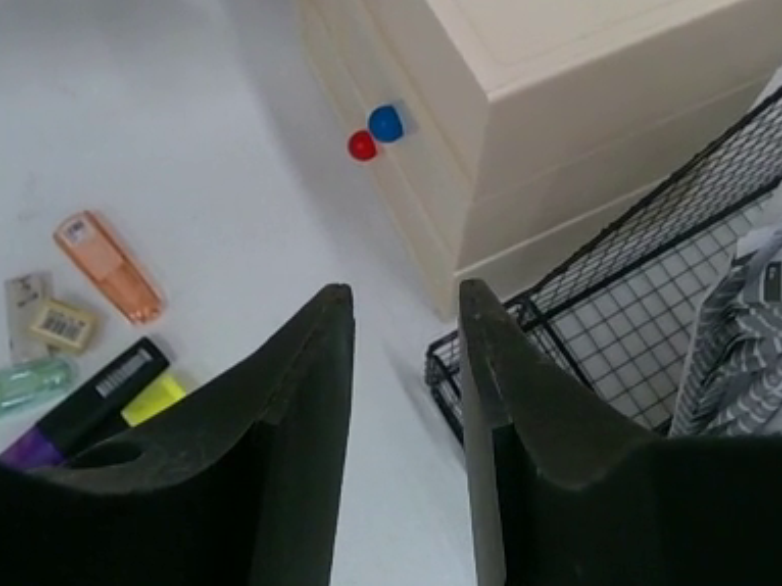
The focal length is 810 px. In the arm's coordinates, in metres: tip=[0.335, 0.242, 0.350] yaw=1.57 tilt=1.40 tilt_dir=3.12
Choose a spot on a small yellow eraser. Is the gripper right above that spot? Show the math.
Small yellow eraser: pixel (60, 323)
Spot straight below the gripper: (378, 537)
Error right in the image ~ -0.183 m
Error up in the image ~ 0.109 m
Image right, in the arm's axes = (cos(yaw), sin(yaw)) = (cos(1.57), sin(1.57)) = (0.001, 1.000)
Image up, in the arm's axes = (-sin(yaw), cos(yaw)) = (-1.000, 0.001)
Move = error right * image right + error up * image up = -0.183 * (0.001, 1.000) + 0.109 * (-1.000, 0.001) = (-0.109, -0.183) m
Target = tip + move = (0.335, 0.242) + (-0.109, -0.183) = (0.226, 0.059) m
Length of the move = sqrt((-0.109)**2 + (-0.183)**2) = 0.213 m
Lined up (within 0.02 m)? 0.213 >= 0.02, so no
